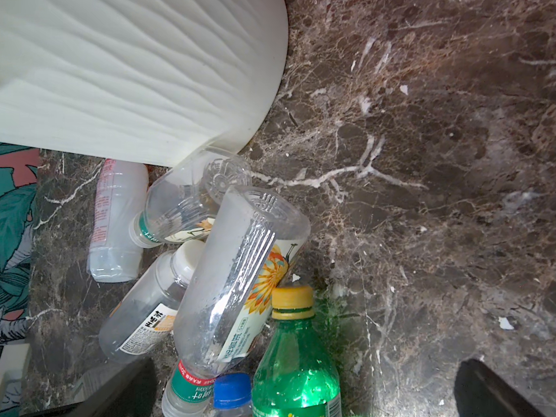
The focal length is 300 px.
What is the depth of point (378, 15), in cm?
24.1
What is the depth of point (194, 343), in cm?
23.0
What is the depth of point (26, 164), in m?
0.64
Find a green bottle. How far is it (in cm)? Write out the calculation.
Position in the image: (296, 379)
Edges: (254, 378), (337, 373)
Apparent span = √((337 − 254)² + (378 − 373)²) = 83 px
Actual span ≈ 5.7 cm
Distance from the camera = focal length × actual span ÷ apparent span = 300 × 5.7 ÷ 83 = 20.6 cm
